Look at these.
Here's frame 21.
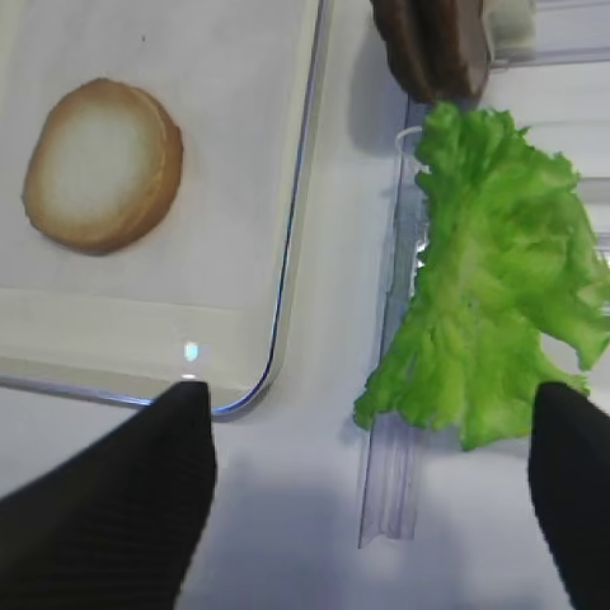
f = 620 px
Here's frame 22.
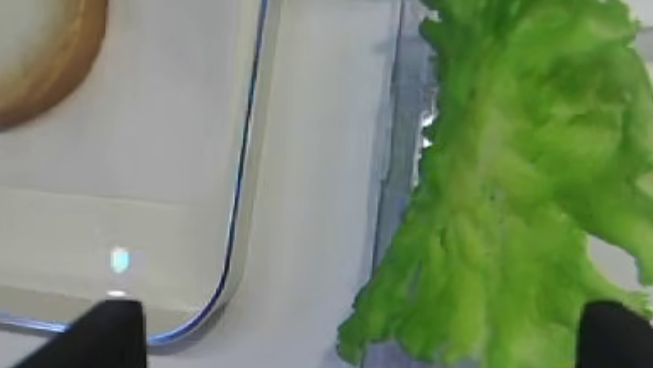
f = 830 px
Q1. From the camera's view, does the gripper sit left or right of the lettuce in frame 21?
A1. left

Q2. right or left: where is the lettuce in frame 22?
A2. right

